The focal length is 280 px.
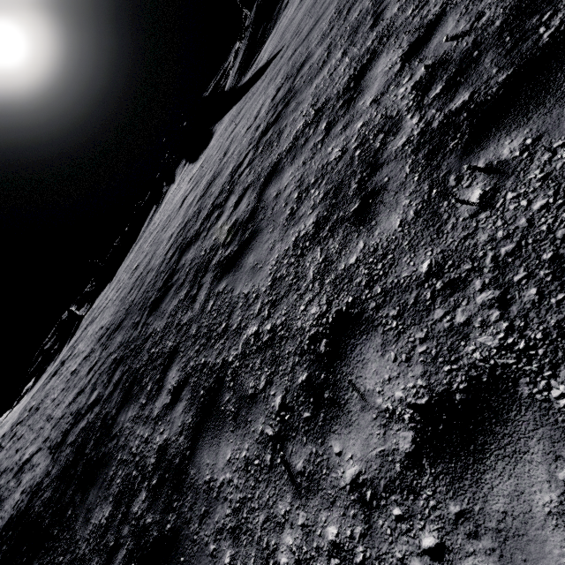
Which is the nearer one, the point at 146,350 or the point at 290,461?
the point at 290,461

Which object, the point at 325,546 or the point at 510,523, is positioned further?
the point at 325,546

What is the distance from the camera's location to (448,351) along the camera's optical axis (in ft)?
5.65

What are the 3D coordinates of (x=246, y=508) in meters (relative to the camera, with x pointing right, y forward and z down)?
(-0.31, 2.48, 1.99)

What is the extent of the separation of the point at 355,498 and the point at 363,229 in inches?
84.7

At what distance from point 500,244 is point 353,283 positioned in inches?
43.3

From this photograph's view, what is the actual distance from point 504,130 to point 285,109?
5.74 metres

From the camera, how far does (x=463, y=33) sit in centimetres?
284

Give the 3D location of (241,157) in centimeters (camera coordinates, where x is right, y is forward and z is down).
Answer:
(-117, 805, -356)

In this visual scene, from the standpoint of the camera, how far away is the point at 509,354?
4.89ft

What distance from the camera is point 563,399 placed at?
1276 millimetres

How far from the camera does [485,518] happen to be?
1.32 metres

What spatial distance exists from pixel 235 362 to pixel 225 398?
436 mm

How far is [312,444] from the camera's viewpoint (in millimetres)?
2219

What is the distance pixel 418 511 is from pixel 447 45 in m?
4.11

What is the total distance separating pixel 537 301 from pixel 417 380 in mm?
777

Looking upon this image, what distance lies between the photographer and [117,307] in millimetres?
13867

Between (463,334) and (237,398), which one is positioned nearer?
(463,334)

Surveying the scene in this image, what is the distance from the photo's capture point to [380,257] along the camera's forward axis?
2.44 m

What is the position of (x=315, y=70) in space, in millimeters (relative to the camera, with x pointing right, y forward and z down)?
(727, 6207, -4665)

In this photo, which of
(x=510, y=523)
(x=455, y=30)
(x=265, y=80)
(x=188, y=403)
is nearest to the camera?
(x=510, y=523)

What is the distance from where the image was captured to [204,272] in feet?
20.0

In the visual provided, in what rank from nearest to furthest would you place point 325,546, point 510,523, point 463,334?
point 510,523, point 463,334, point 325,546
